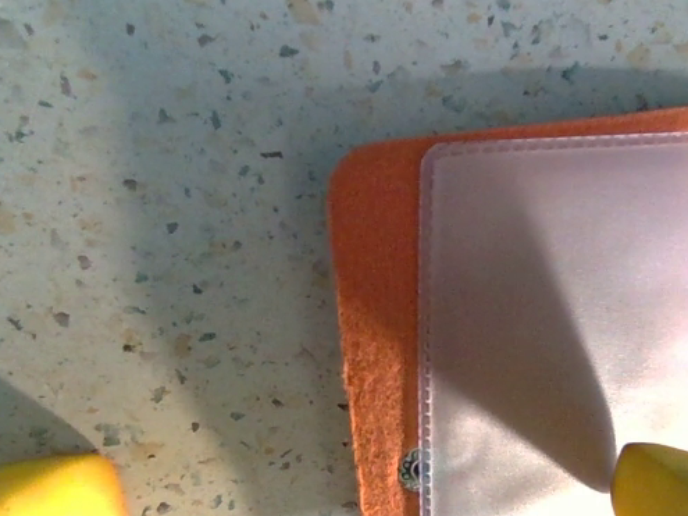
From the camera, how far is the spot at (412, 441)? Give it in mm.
94 mm
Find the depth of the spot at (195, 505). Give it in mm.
93 mm
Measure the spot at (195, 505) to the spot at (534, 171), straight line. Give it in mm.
80 mm
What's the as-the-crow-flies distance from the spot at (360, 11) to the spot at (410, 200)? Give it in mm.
29 mm
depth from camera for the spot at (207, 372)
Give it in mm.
88 mm
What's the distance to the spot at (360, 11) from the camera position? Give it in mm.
81 mm
